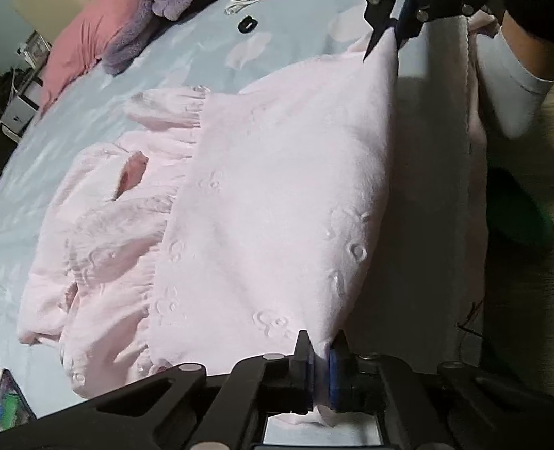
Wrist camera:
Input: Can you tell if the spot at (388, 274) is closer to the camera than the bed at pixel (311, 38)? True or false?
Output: True
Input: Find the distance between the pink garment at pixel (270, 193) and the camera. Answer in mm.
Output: Looks like 214 mm.
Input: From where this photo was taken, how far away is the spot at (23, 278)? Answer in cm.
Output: Its depth is about 53.7 cm.
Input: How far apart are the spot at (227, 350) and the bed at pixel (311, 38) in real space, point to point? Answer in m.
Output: That's roughly 0.321 m.
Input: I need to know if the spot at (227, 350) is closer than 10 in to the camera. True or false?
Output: True
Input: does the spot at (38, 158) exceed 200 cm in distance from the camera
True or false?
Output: False
